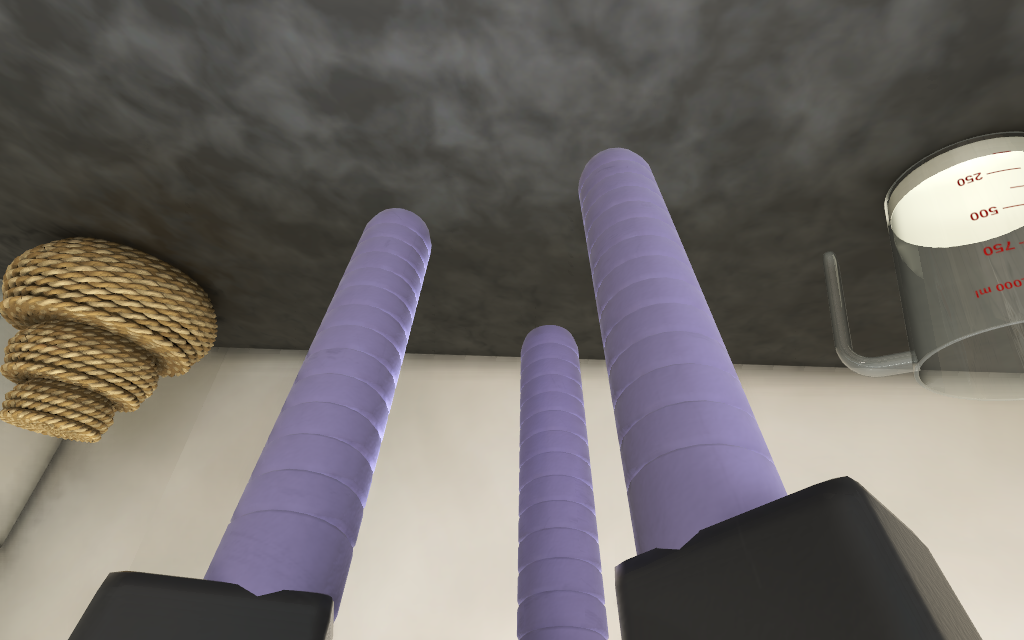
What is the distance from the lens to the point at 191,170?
1.584ft

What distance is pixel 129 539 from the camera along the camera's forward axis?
2.363ft

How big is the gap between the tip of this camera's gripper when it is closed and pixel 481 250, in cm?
39.6

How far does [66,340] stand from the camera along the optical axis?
567 millimetres

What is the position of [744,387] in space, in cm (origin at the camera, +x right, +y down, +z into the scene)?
(29.5, 8.6, 65.8)

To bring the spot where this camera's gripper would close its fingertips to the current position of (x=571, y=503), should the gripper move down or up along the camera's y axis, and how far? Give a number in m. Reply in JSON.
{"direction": "down", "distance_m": 0.057}

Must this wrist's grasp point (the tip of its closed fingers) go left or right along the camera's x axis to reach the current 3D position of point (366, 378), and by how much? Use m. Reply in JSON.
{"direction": "left", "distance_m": 0.026}

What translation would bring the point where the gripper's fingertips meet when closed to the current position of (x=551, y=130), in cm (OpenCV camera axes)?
(2.7, -12.4, 24.9)

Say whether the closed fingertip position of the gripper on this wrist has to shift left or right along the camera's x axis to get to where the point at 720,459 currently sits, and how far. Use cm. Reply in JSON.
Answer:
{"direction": "right", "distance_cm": 1.9}

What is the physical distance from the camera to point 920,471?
57.2 centimetres

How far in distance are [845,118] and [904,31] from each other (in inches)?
2.36

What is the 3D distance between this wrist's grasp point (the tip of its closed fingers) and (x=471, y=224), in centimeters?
36.7

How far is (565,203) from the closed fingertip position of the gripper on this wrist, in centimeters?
32.9

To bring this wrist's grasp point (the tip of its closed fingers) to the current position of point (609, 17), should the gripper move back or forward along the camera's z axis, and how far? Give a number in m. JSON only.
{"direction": "forward", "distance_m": 0.171}

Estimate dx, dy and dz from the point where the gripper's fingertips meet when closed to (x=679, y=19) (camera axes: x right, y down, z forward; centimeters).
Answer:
(9.7, -15.9, 16.7)

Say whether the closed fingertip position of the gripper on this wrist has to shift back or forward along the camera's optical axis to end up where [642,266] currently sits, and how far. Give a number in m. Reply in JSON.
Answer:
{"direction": "back", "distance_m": 0.060}

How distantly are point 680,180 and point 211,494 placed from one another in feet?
2.41

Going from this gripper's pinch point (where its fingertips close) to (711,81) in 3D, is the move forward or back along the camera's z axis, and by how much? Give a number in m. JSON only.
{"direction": "forward", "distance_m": 0.198}

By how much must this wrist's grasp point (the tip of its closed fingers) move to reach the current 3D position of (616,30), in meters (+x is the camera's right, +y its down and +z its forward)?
(0.062, -0.159, 0.178)

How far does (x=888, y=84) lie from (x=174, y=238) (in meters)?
0.68
